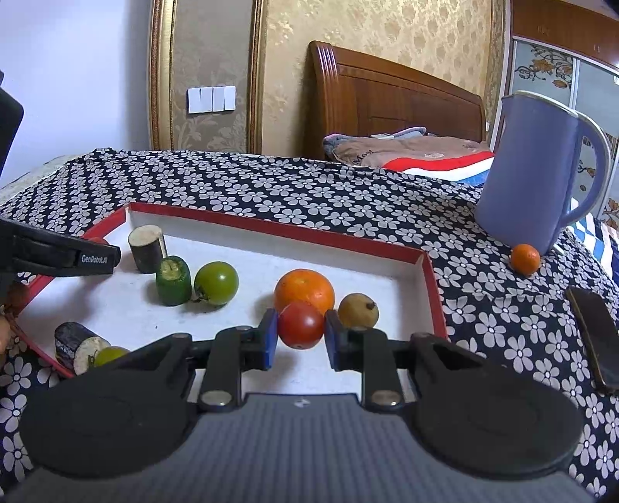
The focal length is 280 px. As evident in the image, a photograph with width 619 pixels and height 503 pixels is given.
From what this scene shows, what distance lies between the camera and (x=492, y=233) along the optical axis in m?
0.365

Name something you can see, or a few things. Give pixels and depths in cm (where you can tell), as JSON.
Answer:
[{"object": "green tomato", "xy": [216, 283], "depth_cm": 20.2}, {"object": "small green fruit", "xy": [110, 354]}, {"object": "small brown fruit", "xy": [358, 310], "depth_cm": 19.4}, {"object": "red-rimmed white tray", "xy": [271, 228], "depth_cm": 26.3}, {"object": "dark phone", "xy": [594, 337]}, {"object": "lilac jug", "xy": [536, 170], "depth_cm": 29.3}]

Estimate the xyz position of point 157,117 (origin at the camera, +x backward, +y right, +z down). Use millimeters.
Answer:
(-785, -463, -414)

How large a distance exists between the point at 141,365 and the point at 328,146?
1095 mm

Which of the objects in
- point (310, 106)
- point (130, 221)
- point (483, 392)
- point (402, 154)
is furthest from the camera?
point (310, 106)

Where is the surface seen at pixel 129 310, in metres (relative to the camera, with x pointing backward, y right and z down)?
(-0.202, -0.140, 0.053)

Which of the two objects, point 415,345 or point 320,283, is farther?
point 320,283

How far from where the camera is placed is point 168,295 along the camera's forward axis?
20.6 centimetres

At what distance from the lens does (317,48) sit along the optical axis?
97.5cm

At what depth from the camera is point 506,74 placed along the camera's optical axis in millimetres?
2144

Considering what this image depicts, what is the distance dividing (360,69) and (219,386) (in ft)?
4.503

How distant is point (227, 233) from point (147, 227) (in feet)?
0.259

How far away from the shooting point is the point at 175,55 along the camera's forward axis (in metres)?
0.722

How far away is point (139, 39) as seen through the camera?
2.213ft

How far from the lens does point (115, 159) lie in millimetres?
533

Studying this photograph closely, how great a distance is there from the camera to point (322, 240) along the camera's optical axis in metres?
0.257

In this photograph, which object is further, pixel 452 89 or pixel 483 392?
pixel 452 89

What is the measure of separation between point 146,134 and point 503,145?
1.044 metres
